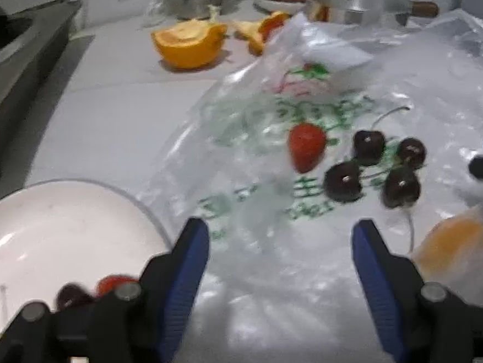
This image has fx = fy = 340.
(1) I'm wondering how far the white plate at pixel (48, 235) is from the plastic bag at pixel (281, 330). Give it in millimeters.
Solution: 170 millimeters.
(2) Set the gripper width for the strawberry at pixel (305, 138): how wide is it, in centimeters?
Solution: 3.0 centimeters.
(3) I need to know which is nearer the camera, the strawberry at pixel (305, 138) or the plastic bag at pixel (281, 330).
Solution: The plastic bag.
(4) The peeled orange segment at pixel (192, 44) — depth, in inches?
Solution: 14.3 inches.
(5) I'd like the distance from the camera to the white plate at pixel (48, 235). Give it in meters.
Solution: 0.192 meters.
